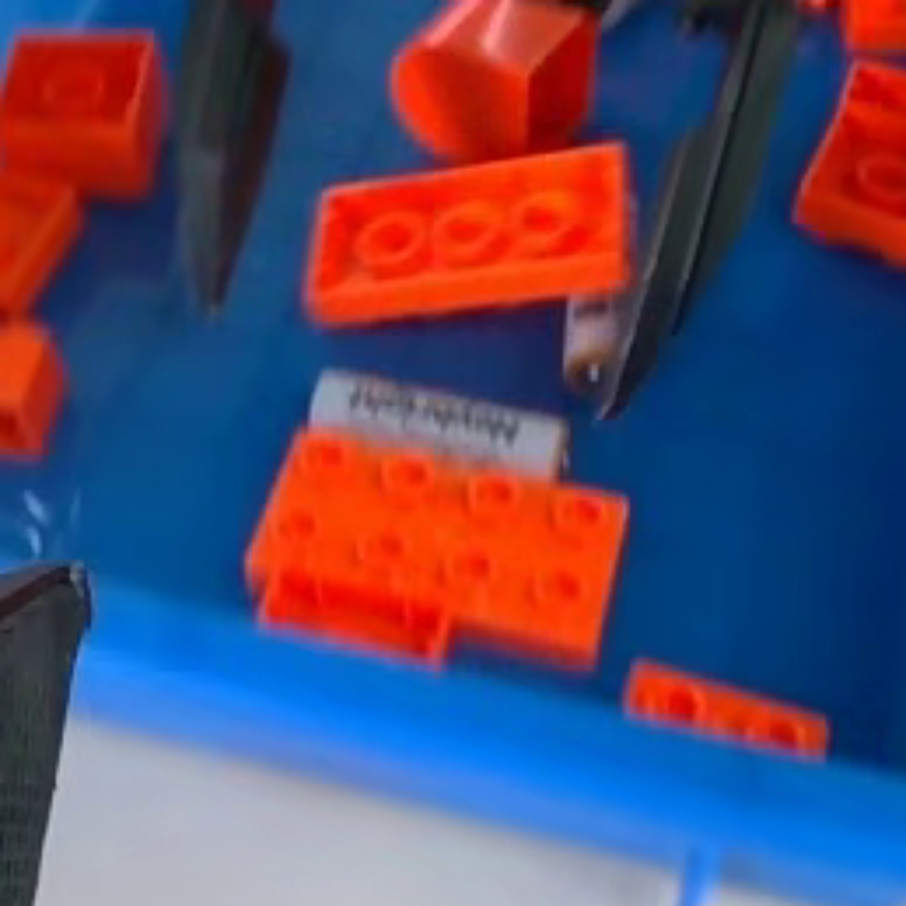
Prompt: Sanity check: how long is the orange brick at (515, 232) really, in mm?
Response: Measured along its longest side, the orange brick at (515, 232) is about 59 millimetres.

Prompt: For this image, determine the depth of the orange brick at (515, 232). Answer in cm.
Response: From the lens, the orange brick at (515, 232) is about 25.5 centimetres away.

